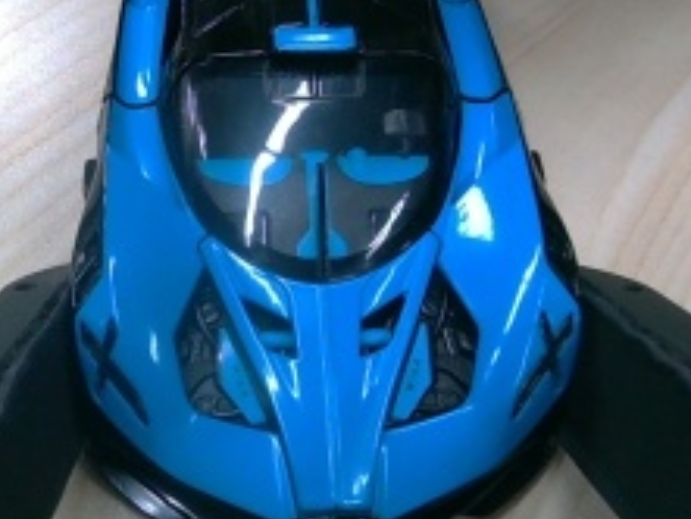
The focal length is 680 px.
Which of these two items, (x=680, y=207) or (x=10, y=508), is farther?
(x=680, y=207)

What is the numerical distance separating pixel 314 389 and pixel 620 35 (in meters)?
0.120

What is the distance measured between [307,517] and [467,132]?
53mm

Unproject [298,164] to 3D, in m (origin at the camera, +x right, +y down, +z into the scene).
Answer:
(-0.006, -0.012, 0.085)

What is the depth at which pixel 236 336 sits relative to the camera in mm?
77

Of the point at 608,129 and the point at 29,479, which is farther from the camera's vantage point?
the point at 608,129

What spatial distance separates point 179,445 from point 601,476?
4.9 cm

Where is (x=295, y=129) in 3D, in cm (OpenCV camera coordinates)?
(-0.7, -1.6, 8.6)

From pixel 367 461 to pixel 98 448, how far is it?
33 millimetres

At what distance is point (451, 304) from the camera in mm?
82

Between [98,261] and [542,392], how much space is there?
0.054m

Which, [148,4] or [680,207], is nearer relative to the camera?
[148,4]

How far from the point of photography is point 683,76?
15.2cm

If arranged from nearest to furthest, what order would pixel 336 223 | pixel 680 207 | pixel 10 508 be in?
pixel 10 508 < pixel 336 223 < pixel 680 207

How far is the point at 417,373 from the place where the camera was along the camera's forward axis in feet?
0.259

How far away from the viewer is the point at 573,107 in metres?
0.144

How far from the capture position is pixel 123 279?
7.7 centimetres

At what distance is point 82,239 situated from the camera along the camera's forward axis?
8.0 centimetres

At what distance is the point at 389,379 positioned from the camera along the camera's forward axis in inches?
3.04

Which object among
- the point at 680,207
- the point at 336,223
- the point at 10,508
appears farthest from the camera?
the point at 680,207

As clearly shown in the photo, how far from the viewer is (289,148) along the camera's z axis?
0.085 metres

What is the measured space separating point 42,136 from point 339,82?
6.8 centimetres

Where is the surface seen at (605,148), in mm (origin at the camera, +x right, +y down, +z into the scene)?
(49, -21, 139)
